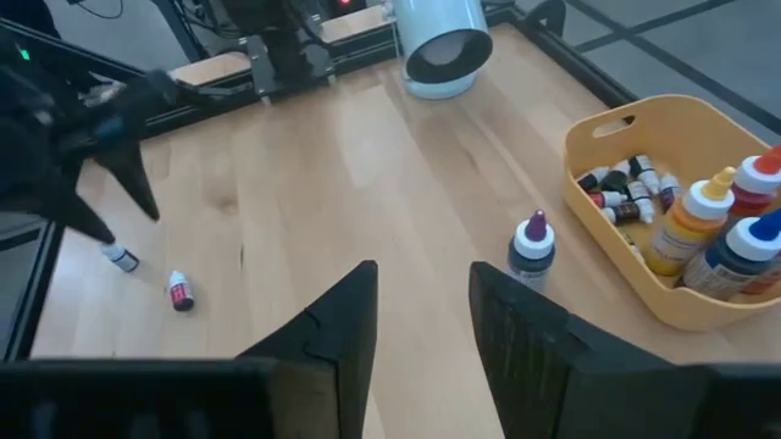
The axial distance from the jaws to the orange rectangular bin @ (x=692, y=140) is 29.3 cm.
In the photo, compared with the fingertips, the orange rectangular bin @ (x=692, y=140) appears higher.
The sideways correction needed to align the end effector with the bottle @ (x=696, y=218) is 21.9 cm to the right.
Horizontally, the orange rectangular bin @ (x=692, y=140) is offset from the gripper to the right.
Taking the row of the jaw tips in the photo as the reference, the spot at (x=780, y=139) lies above it.
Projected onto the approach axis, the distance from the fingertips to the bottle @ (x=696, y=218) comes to 18.0 cm.
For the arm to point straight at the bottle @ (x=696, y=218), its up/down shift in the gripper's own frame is 4.9 cm down.
